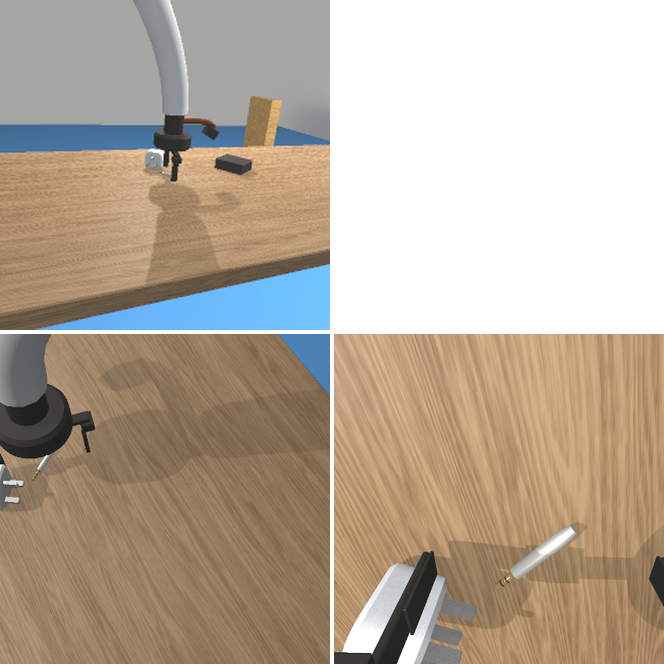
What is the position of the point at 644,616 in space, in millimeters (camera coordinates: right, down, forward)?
(79, 63, 138)

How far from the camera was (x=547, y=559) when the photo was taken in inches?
4.89

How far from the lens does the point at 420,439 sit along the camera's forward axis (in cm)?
10.1

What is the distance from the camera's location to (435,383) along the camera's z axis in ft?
0.298

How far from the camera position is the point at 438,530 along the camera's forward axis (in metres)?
0.122

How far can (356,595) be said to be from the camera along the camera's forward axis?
5.84 inches

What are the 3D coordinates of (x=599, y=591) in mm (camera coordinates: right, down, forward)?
(51, 47, 131)

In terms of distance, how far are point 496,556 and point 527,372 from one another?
3.14 inches

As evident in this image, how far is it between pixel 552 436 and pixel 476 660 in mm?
149

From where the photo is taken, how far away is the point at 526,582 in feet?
0.435

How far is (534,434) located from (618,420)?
2.9cm

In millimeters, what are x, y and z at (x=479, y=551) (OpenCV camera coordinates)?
(-9, 24, 125)

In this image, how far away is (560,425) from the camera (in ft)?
0.305

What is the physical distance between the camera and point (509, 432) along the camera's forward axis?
96 mm

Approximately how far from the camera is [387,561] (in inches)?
5.27
